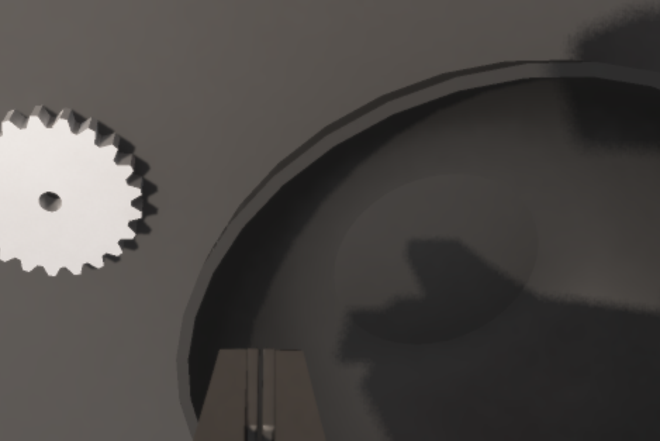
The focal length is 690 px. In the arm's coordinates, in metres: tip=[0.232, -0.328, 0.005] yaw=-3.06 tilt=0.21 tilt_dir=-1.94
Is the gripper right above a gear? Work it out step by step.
Gear: at (62, 168)
Spot straight below the gripper: (232, 115)
Gap right in the image ≈ -0.047 m
Gap up in the image ≈ -0.011 m
Image right, in the arm's axes = (cos(yaw), sin(yaw)) = (cos(-3.06), sin(-3.06)) = (-0.997, -0.082)
Image up, in the arm's axes = (-sin(yaw), cos(yaw)) = (0.082, -0.997)
Move = gap right × image right + gap up × image up = -0.047 × (-0.997, -0.082) + (-0.011) × (0.082, -0.997) = (0.046, 0.015) m
New position = tip + move = (0.232, -0.328) + (0.046, 0.015) = (0.278, -0.313) m
Length of the move = √(0.046² + 0.015²) = 0.048 m
Lined up (within 0.02 m)? 0.048 ≥ 0.02, so no
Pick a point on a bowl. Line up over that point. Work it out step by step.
Bowl: at (476, 299)
Spot straight below the gripper: (232, 115)
Gap right in the image ≈ 0.081 m
Gap up in the image ≈ -0.066 m
Image right, in the arm's axes = (cos(yaw), sin(yaw)) = (cos(-3.06), sin(-3.06)) = (-0.997, -0.082)
Image up, in the arm's axes = (-sin(yaw), cos(yaw)) = (0.082, -0.997)
Move = gap right × image right + gap up × image up = 0.081 × (-0.997, -0.082) + (-0.066) × (0.082, -0.997) = (-0.086, 0.059) m
New position = tip + move = (0.232, -0.328) + (-0.086, 0.059) = (0.146, -0.269) m
Length of the move = √((-0.086)² + 0.059²) = 0.104 m
Lined up before moving (within 0.02 m)? 0.104 ≥ 0.02, so no
